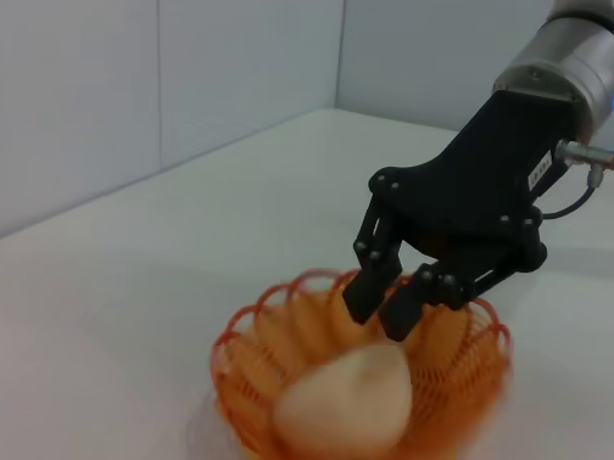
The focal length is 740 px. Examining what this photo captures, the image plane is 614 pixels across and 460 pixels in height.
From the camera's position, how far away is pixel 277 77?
2.814 feet

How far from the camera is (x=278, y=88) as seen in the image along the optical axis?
0.864 metres

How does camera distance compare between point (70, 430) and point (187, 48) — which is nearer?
point (70, 430)

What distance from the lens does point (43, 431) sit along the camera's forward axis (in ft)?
1.245

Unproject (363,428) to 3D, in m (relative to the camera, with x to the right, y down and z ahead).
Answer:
(0.025, 0.090, 0.330)

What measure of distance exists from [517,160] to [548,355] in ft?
0.607

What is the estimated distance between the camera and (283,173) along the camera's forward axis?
757mm

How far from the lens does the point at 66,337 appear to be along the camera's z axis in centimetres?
45.6

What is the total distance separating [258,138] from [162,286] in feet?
1.204

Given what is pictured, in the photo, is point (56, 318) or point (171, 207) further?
point (171, 207)

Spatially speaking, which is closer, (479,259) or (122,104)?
(479,259)

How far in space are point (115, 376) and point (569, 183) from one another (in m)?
0.543

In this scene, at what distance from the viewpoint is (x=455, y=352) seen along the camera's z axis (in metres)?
0.392

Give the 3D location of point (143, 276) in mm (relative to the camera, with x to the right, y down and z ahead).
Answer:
(-117, 34, 533)

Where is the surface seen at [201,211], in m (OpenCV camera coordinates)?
(-0.091, -0.016, 0.647)

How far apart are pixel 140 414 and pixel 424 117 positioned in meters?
0.669

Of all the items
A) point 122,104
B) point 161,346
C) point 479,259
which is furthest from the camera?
point 122,104

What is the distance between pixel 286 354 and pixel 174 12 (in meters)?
0.397

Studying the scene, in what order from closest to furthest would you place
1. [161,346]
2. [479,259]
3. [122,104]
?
[479,259]
[161,346]
[122,104]

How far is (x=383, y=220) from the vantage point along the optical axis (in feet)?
1.156

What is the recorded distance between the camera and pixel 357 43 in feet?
3.199

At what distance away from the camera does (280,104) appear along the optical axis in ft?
2.883

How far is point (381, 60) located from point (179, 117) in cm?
35.3
